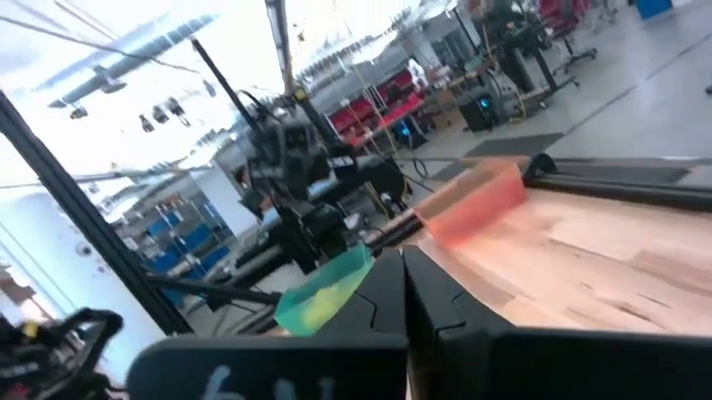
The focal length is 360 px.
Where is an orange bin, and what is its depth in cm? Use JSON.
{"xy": [485, 192], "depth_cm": 64.1}
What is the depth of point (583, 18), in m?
4.74
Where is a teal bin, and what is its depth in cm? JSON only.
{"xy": [309, 303], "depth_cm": 61.5}
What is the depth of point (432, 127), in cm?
469.8
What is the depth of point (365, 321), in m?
0.06
